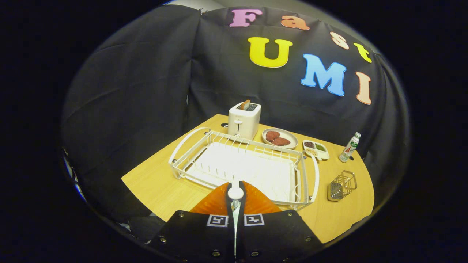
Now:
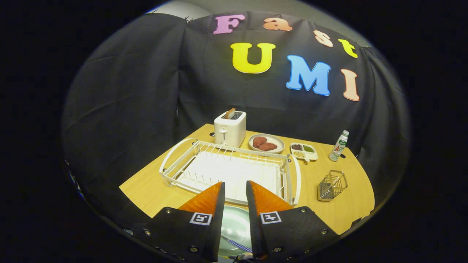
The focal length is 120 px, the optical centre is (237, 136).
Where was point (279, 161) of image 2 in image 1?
[294, 157]
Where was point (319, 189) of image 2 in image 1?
[329, 189]
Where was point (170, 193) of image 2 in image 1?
[178, 187]
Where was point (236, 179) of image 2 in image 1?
[250, 173]
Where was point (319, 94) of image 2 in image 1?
[334, 93]
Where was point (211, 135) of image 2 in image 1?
[222, 126]
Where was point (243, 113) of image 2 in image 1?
[258, 105]
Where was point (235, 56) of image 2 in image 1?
[252, 50]
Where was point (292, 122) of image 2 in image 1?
[305, 119]
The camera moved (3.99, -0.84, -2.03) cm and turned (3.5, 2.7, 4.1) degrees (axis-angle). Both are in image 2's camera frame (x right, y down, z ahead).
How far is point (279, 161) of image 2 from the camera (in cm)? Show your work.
Match in image 1: (294, 157)
Lens distortion: too large to triangulate
Depth ≈ 48.0 cm
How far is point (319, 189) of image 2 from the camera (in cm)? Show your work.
Match in image 1: (329, 189)
Lens distortion: too large to triangulate
Depth ≈ 31.4 cm
